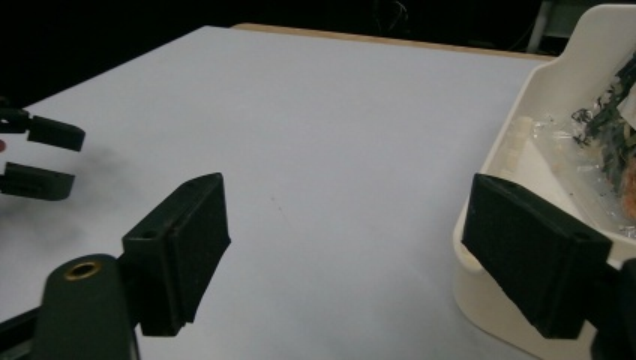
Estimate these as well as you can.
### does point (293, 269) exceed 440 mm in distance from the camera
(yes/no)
no

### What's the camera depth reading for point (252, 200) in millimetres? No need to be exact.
263

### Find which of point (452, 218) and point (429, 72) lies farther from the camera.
point (429, 72)

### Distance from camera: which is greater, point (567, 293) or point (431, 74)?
point (431, 74)

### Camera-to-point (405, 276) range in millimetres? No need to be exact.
197

